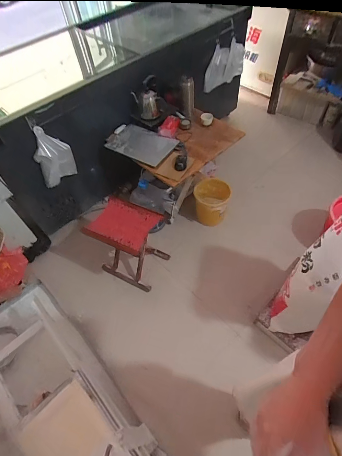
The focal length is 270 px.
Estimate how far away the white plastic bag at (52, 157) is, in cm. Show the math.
Opposite edges: (33, 127), (59, 183)
Physical size ≈ 32.7 cm
Size in pixels = √((59 − 33)² + (183 − 127)²) = 62 px
Distance = focal length × physical size / size in pixels = 270 × 32.7 / 62 = 142.4 cm
